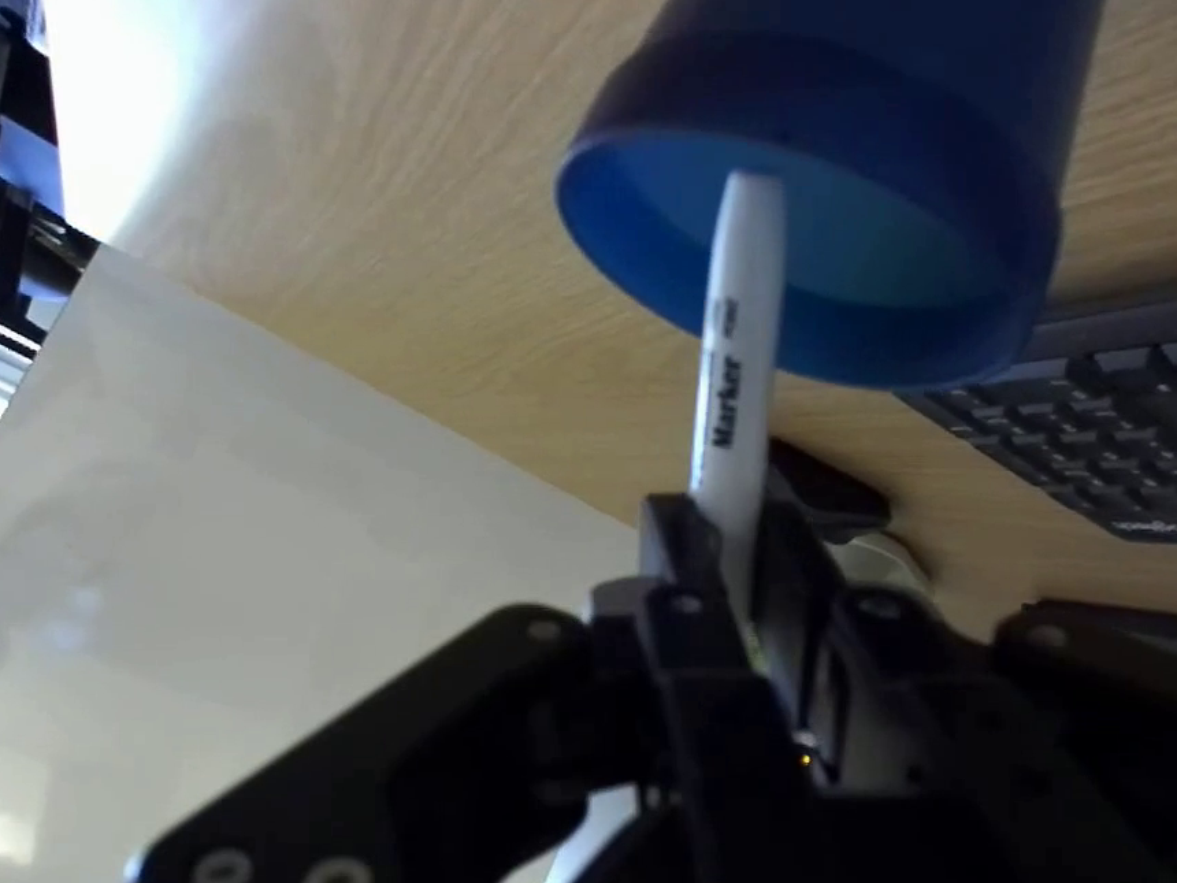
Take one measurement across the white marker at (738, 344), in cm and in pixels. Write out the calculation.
Actual size ≈ 5.7 cm
Edge pixels: (721, 547), (754, 174)
Size in pixels = sqrt((754 - 721)^2 + (547 - 174)^2) = 374 px
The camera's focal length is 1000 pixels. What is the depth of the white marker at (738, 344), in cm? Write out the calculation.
Distance = focal length * actual size / size in pixels = 1000 * 5.7 / 374 = 15.2 cm
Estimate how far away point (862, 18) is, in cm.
12.9
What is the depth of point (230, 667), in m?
0.935
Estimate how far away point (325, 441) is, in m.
0.978
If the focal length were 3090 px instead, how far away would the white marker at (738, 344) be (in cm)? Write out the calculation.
Distance = focal length * actual size / size in pixels = 3090 * 5.7 / 374 = 47.1 cm
